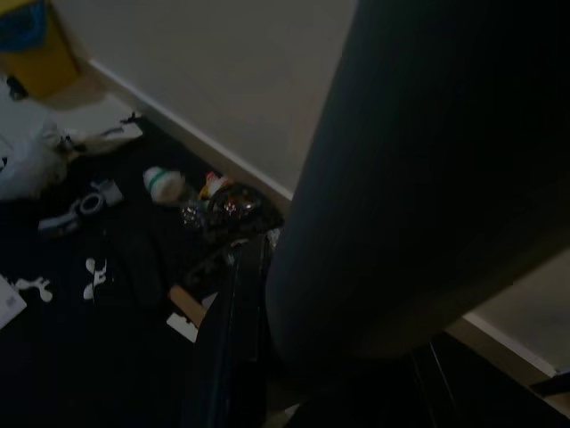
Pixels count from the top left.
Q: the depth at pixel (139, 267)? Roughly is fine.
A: 0.69 m from the camera.
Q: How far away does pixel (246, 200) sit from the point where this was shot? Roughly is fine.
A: Around 0.75 m.
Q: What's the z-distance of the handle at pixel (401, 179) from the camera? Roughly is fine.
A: 0.05 m or so.
